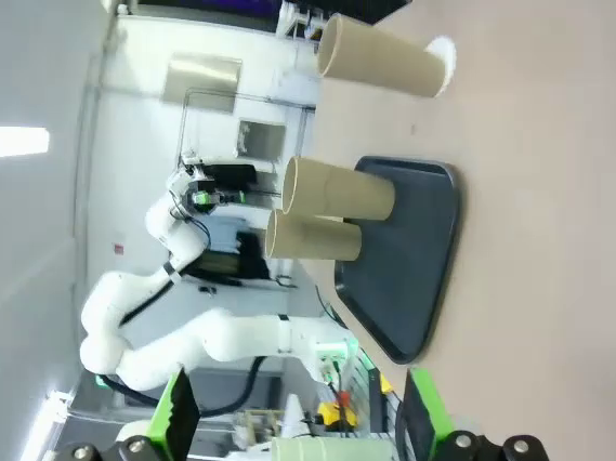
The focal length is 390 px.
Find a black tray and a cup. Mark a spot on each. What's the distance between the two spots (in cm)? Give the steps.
Black tray: pixel (391, 287), depth ≈ 55.1 cm
Cup: pixel (318, 188), depth ≈ 52.7 cm
Offset across the image ≈ 17.1 cm
Depth offset = 55.1 − 52.7 = 2.4 cm
Total distance = √(offset across the image² + depth offset²) = √(17.1² + 2.4²) = 17.3 cm
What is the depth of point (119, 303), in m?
0.979
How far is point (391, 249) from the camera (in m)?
0.562
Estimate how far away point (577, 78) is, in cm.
24.5
